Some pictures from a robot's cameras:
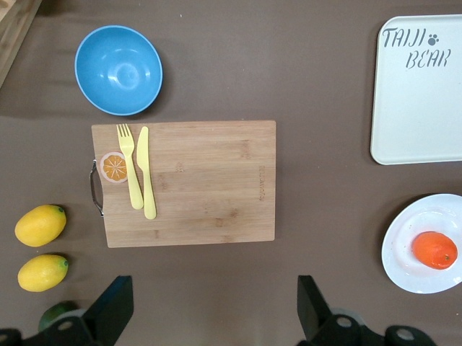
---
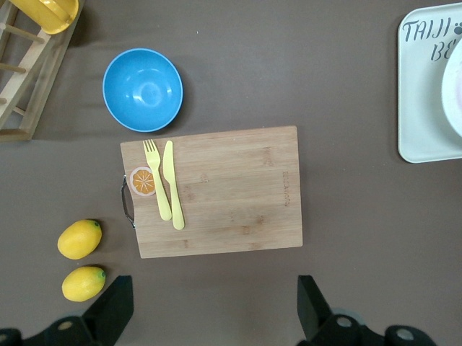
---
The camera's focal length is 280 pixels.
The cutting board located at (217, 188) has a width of 12.7 inches.
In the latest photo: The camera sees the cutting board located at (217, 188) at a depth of 21.1 inches.
